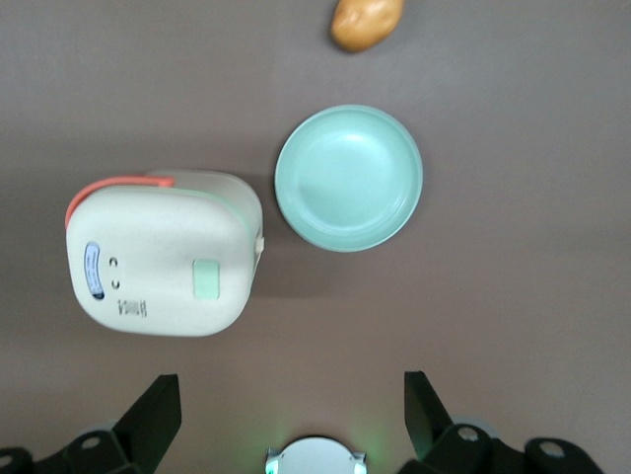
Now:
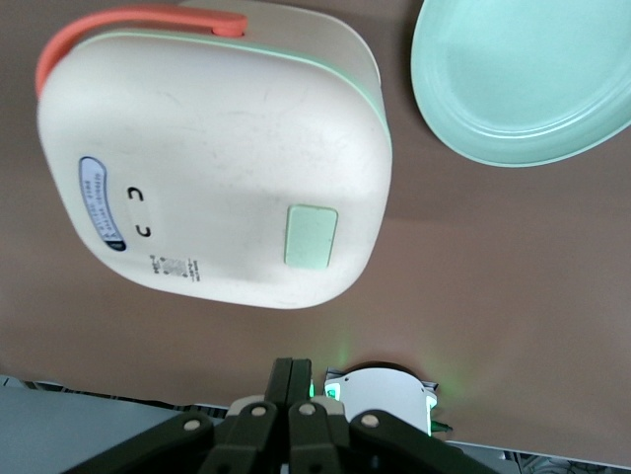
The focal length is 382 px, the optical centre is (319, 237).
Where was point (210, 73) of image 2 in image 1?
[153, 201]
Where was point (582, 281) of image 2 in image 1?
[438, 333]
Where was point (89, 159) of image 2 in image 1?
[91, 245]
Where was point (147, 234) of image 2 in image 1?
[117, 286]
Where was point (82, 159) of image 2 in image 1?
[87, 245]
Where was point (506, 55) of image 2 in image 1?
[332, 188]
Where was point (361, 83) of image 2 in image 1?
[228, 202]
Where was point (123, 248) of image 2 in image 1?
[102, 297]
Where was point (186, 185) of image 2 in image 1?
[140, 254]
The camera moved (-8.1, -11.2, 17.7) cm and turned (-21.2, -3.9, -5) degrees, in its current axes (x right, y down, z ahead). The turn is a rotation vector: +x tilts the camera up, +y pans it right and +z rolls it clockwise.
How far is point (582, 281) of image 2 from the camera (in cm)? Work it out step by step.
Same point in image 1: (438, 333)
Lens distortion: small
With the camera's turn undone = (438, 333) rotated by (21.2, 3.9, 5) degrees = (461, 201)
Parallax in x = 461 - 582 = -121 px
Pixels from centre = 461 - 319 = 142 px
Depth = (focal length * move right - pixels from centre * move ahead) / parallax = (382 * (-8.1) - 142 * 17.7) / (-121) = (-3094.2 - 2513.4) / (-121) = -5607.6 / (-121) = 46.3 cm
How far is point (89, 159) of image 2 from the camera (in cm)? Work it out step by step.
Same point in image 1: (91, 245)
Lens distortion: small
With the camera's turn undone = (91, 245) rotated by (21.2, 3.9, 5) degrees = (117, 80)
Parallax in y = 80 - 159 = -79 px
Pixels from centre = 80 - 237 = -157 px
Depth = (focal length * move down - pixels from centre * move ahead) / parallax = (382 * (-11.2) - (-157) * 17.7) / (-79) = (-4278.4 - (-2778.9)) / (-79) = -1499.5 / (-79) = 19.0 cm
